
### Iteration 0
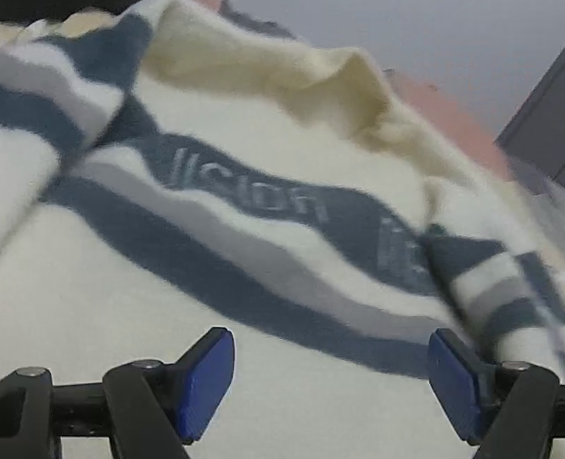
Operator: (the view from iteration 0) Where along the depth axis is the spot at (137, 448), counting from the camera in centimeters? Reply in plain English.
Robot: The depth is 7.4 cm.
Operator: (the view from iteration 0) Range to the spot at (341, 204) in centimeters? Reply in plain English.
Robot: The depth is 39.4 cm.

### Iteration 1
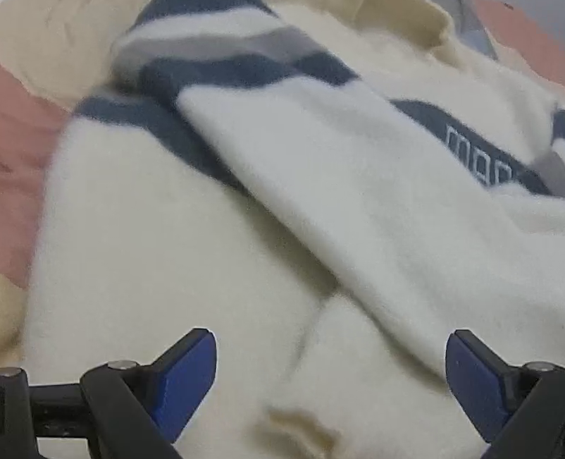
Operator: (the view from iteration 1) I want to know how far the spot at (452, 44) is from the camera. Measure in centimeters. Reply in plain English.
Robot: It's roughly 54.4 cm from the lens.
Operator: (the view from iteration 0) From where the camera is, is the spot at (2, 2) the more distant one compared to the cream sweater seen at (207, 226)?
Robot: Yes

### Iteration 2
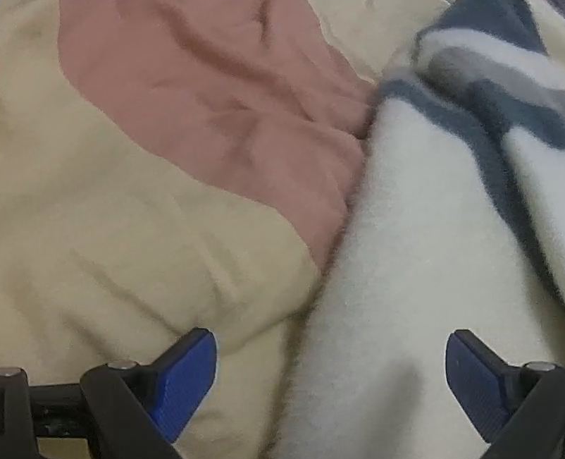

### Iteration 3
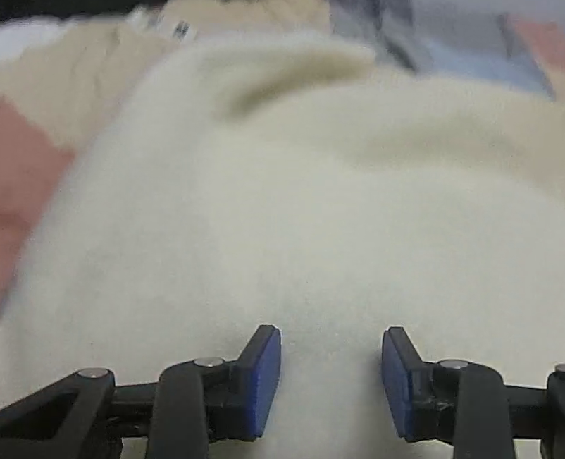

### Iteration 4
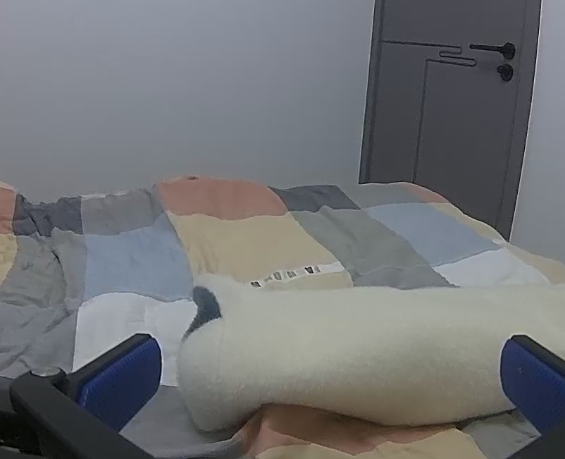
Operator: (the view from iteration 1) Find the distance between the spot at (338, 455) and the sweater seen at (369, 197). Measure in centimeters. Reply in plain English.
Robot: Somewhere around 14.2 cm.
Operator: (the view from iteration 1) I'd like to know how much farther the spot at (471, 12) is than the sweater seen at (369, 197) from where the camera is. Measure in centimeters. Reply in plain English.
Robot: The spot at (471, 12) is 42.9 cm farther back.
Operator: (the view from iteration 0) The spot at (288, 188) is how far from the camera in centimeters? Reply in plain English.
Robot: The depth is 39.9 cm.
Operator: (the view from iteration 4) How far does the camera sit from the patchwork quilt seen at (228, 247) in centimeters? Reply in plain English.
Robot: Estimated at 84.4 cm.
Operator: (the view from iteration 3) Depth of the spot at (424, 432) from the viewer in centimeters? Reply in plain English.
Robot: Somewhere near 10.1 cm.
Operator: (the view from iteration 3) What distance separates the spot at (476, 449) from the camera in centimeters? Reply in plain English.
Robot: Roughly 7.1 cm.
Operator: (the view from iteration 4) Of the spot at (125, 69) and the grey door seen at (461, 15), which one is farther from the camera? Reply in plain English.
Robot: The spot at (125, 69) is the farther one.
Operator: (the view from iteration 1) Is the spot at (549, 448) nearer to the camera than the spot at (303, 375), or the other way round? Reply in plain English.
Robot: It's the spot at (549, 448).
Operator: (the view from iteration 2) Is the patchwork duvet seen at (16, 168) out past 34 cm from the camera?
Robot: No
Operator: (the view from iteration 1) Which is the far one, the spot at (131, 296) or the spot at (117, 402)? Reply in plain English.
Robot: The spot at (131, 296) is the more distant one.
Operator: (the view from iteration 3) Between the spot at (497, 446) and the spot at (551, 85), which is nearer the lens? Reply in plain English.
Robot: The spot at (497, 446).
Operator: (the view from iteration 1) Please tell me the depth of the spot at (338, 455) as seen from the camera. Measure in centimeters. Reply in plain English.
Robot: About 20.0 cm.
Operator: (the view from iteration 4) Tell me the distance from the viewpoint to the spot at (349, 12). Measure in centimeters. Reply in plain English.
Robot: I'd estimate 214.9 cm.
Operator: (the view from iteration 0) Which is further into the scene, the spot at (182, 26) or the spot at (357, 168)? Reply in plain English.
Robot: Farther: the spot at (357, 168)
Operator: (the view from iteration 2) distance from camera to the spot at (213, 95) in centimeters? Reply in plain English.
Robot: Close to 23.6 cm.
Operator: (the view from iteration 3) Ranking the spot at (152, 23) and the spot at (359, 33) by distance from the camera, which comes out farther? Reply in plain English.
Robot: The spot at (359, 33) is deeper.
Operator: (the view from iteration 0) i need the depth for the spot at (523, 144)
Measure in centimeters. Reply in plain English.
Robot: The camera is 193.4 cm from the spot at (523, 144).
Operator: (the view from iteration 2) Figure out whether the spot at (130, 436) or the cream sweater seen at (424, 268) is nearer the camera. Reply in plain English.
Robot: The spot at (130, 436) is in front.
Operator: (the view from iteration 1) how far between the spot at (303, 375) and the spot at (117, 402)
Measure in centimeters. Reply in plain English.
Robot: Best guess: 14.8 cm.
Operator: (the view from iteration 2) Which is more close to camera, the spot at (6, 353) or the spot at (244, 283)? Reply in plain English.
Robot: Closer: the spot at (6, 353)
